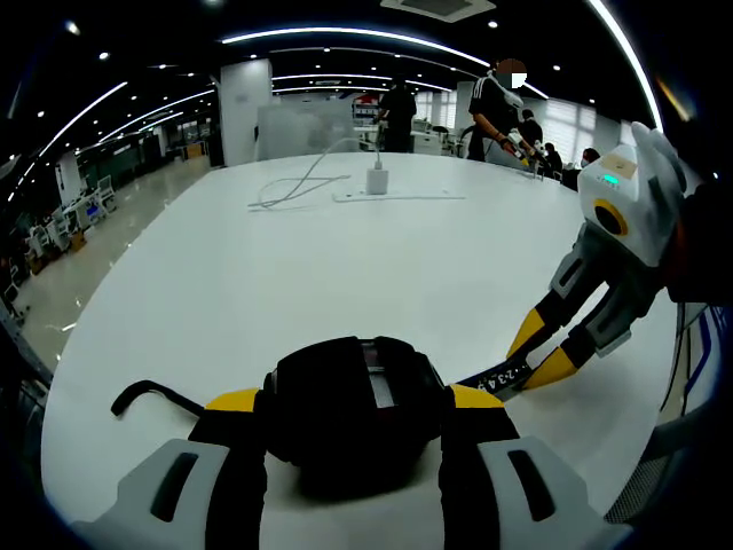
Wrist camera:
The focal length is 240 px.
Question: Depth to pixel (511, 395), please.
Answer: Roughly 152 mm.

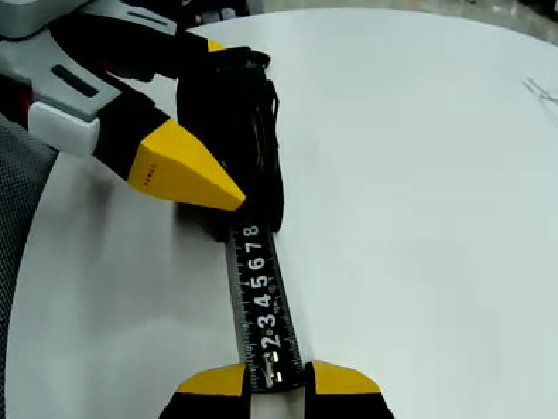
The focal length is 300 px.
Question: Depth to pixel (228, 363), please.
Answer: Roughly 127 mm.

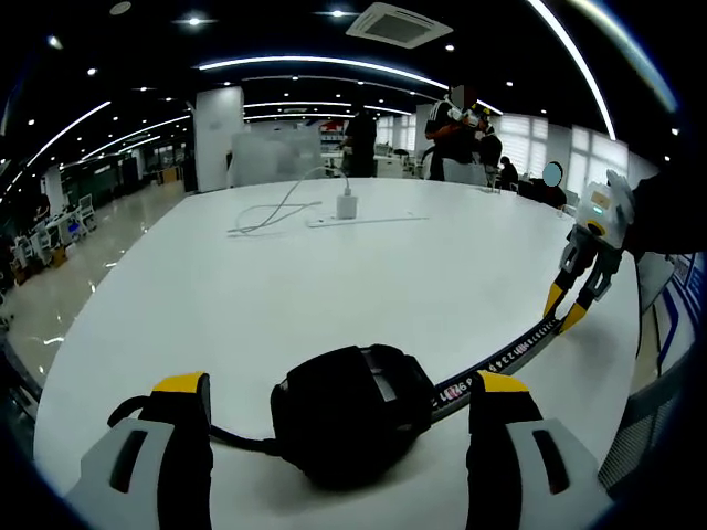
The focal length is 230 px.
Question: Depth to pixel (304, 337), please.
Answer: Roughly 219 mm.

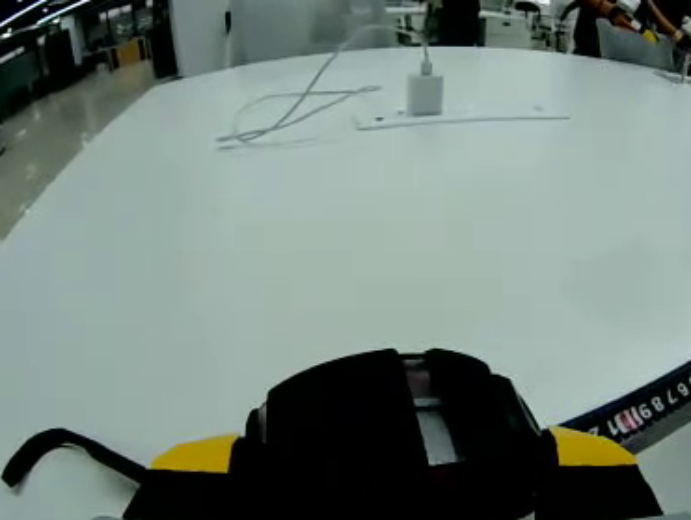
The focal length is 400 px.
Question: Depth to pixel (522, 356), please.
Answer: Roughly 186 mm.

